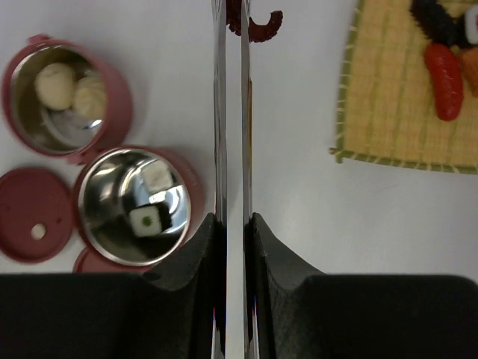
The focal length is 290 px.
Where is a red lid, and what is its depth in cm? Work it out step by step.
Position in the image: (35, 206)
Edges: (36, 168), (36, 262)
Apparent size = 262 - 168 = 94 px
Physical size: about 14.1 cm
Distance from the camera = focal length * physical size / apparent size = 290 * 14.1 / 94 = 43.5 cm
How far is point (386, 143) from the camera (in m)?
0.375
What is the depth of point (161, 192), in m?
0.406
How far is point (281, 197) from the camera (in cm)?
40.3
